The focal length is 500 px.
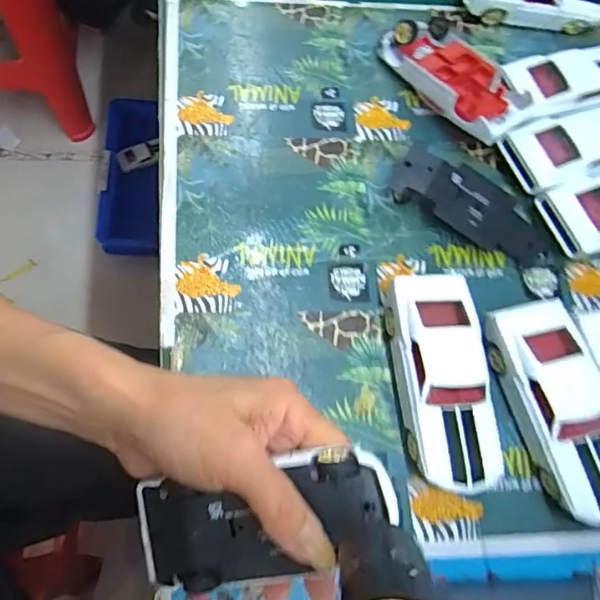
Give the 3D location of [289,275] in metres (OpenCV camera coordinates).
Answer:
(-0.010, -0.019, 0.361)

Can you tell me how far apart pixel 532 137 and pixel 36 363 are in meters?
0.38

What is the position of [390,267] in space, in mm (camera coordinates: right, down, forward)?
(63, -25, 379)

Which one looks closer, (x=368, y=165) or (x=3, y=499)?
(x=368, y=165)

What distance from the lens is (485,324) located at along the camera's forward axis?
0.36 m

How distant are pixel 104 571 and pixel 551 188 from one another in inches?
40.73

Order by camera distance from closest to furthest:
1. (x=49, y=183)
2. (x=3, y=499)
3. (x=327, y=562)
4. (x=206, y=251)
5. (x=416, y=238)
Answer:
1. (x=327, y=562)
2. (x=206, y=251)
3. (x=416, y=238)
4. (x=3, y=499)
5. (x=49, y=183)

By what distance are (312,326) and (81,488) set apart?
1.047ft

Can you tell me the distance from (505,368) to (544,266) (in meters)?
0.10

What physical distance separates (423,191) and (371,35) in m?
0.17

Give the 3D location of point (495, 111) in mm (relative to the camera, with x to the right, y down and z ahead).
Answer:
(150, -149, 408)

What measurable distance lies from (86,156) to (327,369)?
3.285 ft

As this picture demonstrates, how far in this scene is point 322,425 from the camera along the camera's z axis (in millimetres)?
279

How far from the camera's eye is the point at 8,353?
0.876 ft

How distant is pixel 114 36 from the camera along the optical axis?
1.18m

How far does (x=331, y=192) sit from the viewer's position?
15.20 inches

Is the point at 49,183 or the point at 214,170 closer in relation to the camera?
the point at 214,170

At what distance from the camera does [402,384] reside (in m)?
0.35

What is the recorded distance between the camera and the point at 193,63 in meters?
0.39

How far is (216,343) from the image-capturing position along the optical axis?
13.25 inches

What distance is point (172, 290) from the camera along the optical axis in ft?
1.11

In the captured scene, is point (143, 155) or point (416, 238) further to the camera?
point (143, 155)

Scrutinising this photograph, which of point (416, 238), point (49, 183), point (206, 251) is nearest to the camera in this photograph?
point (206, 251)
